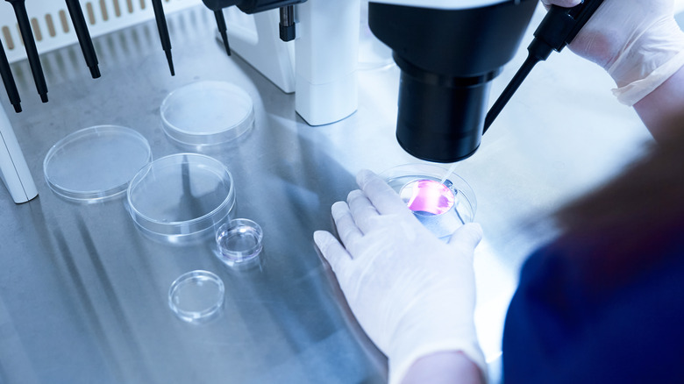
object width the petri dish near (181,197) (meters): 0.09
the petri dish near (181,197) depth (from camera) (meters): 0.78
